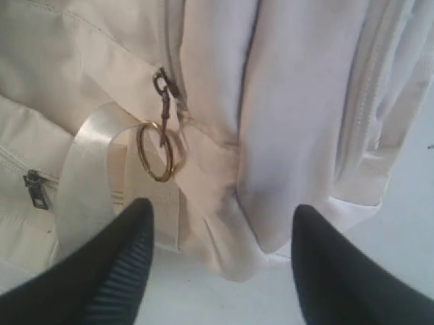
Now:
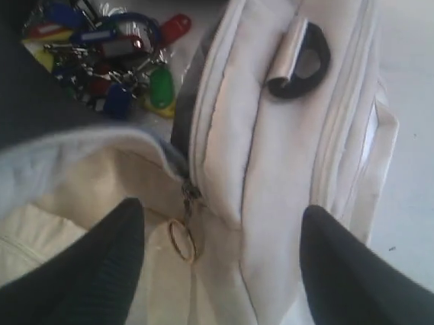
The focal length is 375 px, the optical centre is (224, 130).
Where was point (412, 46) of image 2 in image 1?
out of view
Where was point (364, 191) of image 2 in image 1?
[411, 78]
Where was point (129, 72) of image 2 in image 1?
out of view
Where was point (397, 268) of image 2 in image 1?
out of view
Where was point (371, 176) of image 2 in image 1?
[421, 59]
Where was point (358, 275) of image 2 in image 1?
on the gripper
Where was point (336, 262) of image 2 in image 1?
on the gripper
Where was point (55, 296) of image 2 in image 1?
on the gripper
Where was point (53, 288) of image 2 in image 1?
on the gripper
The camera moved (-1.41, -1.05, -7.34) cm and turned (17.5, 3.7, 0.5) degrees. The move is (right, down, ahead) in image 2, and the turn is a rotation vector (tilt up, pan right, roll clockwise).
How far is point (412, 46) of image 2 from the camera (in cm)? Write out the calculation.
Same point in image 1: out of view, so can't triangulate
Depth by eye: about 41.9 cm
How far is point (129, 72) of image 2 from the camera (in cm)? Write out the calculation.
Same point in image 1: out of view, so can't triangulate
Depth by eye: about 45.3 cm
